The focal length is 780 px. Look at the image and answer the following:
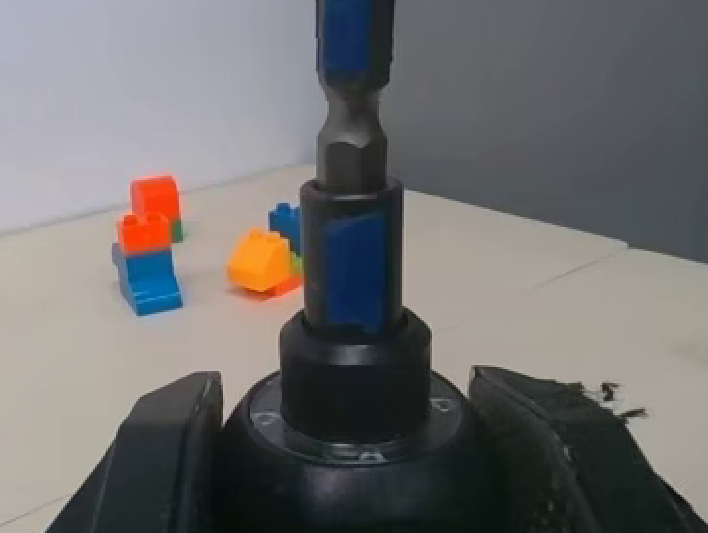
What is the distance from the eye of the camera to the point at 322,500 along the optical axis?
0.246ft

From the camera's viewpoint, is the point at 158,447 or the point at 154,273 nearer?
the point at 158,447

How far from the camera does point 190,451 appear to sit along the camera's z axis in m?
0.074

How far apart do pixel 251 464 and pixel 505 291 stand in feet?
1.418

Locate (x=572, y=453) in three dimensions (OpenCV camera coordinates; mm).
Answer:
(20, 17, 72)

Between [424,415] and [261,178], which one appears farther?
[261,178]

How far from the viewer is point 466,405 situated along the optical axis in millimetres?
89

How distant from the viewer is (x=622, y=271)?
0.530 m

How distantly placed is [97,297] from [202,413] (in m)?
0.440

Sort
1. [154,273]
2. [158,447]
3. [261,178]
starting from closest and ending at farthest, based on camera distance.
[158,447] < [154,273] < [261,178]

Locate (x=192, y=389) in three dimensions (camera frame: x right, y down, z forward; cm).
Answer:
(-1.9, 1.4, 8.8)

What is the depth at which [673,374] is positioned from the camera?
393 millimetres

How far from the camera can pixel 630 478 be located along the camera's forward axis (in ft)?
0.228

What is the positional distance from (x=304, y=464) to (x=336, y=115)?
0.035 m

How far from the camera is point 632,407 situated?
1.196 feet

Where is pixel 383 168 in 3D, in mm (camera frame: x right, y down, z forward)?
(3, -10, 80)

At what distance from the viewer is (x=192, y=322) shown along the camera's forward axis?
1.501ft

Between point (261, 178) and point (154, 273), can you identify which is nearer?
point (154, 273)

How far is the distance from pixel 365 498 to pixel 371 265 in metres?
0.023

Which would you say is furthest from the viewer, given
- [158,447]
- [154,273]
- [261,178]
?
[261,178]

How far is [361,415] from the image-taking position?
0.079m

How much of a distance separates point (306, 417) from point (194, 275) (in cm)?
46.2
